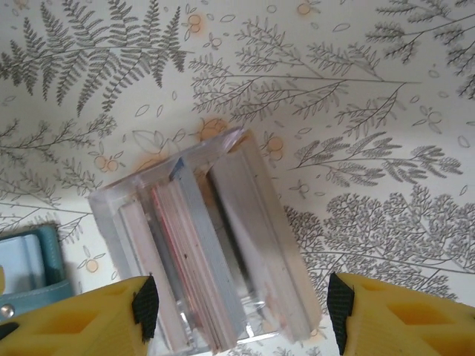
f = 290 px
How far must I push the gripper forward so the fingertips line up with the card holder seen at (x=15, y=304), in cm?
about 7.5 centimeters
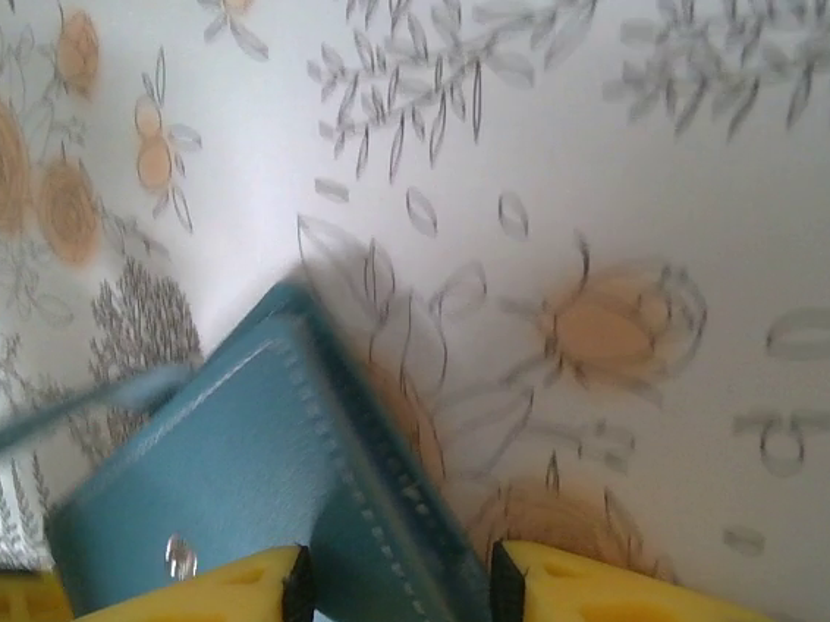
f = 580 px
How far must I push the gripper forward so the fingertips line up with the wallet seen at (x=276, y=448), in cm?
about 1.3 centimeters
